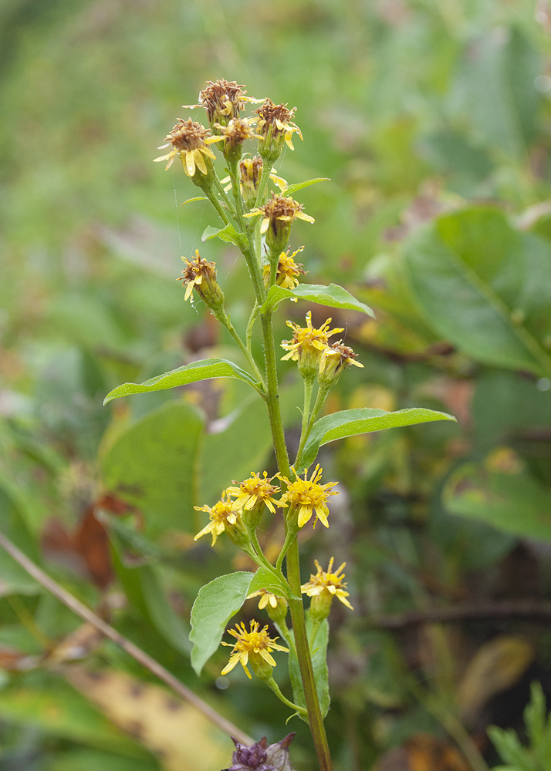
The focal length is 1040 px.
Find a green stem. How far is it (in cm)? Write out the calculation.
Position in the image: (310, 423)
Edge pixels: (294, 466), (325, 387)
Apparent size = √((325 − 294)² + (466 − 387)²) = 85 px
Actual size ≈ 1.9 cm
Depth = focal length × actual size / apparent size = 1040 × 1.9 / 85 = 23.2 cm
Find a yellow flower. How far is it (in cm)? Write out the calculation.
Position in the image: (279, 213)
Edge pixels: (245, 216), (312, 217)
Apparent size = √((312 − 245)² + (217 − 216)²) = 67 px
Actual size ≈ 1.5 cm
Depth = focal length × actual size / apparent size = 1040 × 1.5 / 67 = 23.3 cm
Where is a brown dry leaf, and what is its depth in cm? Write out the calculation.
Position in the image: (492, 672)
Edge pixels: (461, 708), (523, 638)
Apparent size = √((523 − 461)² + (708 − 638)²) = 94 px
Actual size ≈ 3.1 cm
Depth = focal length × actual size / apparent size = 1040 × 3.1 / 94 = 34.3 cm
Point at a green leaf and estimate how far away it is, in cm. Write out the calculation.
Position in the image: (185, 377)
Edge pixels: (105, 397), (247, 372)
Apparent size = √((247 − 105)² + (397 − 372)²) = 144 px
Actual size ≈ 2.9 cm
Depth = focal length × actual size / apparent size = 1040 × 2.9 / 144 = 20.9 cm
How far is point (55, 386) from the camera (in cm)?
41.1
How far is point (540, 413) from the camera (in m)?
0.370
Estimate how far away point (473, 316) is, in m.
0.336
